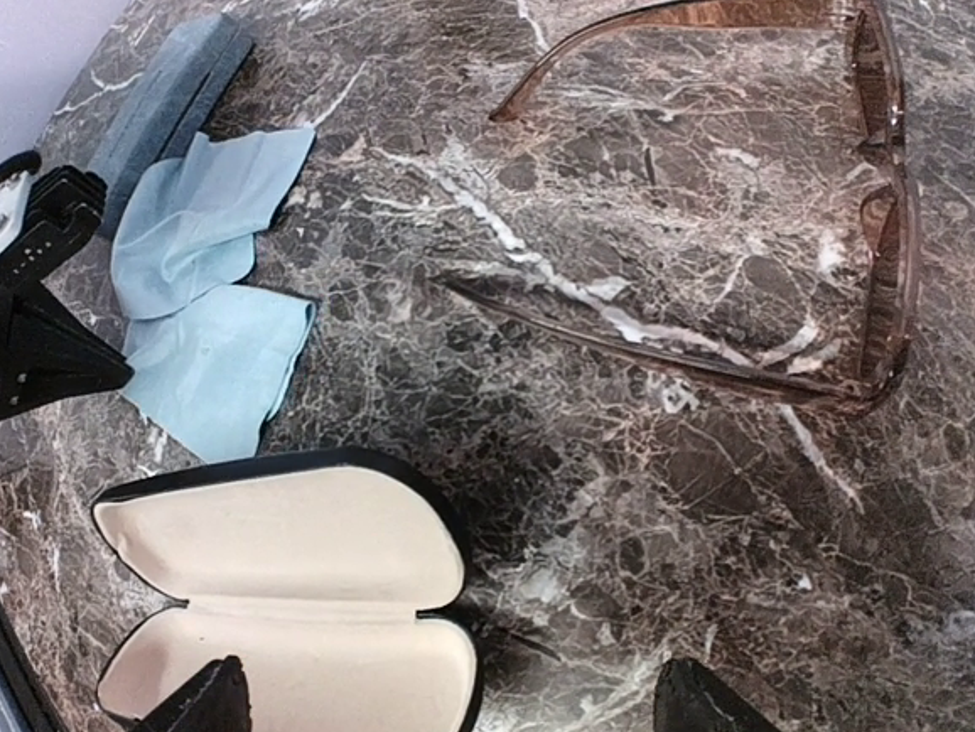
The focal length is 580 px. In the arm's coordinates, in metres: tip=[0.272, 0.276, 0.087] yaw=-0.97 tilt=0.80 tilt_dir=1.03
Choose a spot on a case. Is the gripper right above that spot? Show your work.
Case: at (314, 565)
Spot straight below the gripper: (557, 637)
Gap right in the picture: about -0.077 m
Gap up in the picture: about 0.022 m
Picture right, in the arm's axes = (cos(yaw), sin(yaw)) = (cos(-0.97), sin(-0.97)) = (0.565, -0.825)
Picture up, in the arm's axes = (-sin(yaw), cos(yaw)) = (0.825, 0.565)
Move = gap right * picture right + gap up * picture up = -0.077 * (0.565, -0.825) + 0.022 * (0.825, 0.565) = (-0.025, 0.076) m
New position = tip + move = (0.272, 0.276) + (-0.025, 0.076) = (0.247, 0.352) m
Length of the move = sqrt((-0.025)^2 + 0.076^2) = 0.080 m
Lined up (within 0.02 m)? 0.080 >= 0.02, so no
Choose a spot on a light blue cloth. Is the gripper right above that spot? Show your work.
Light blue cloth: at (213, 346)
Spot straight below the gripper: (557, 637)
Gap right in the picture: about -0.154 m
Gap up in the picture: about 0.118 m
Picture right, in the arm's axes = (cos(yaw), sin(yaw)) = (cos(-0.97), sin(-0.97)) = (0.565, -0.825)
Picture up, in the arm's axes = (-sin(yaw), cos(yaw)) = (0.825, 0.565)
Move = gap right * picture right + gap up * picture up = -0.154 * (0.565, -0.825) + 0.118 * (0.825, 0.565) = (0.010, 0.194) m
New position = tip + move = (0.272, 0.276) + (0.010, 0.194) = (0.282, 0.470) m
Length of the move = sqrt(0.010^2 + 0.194^2) = 0.194 m
Lined up (within 0.02 m)? 0.194 >= 0.02, so no
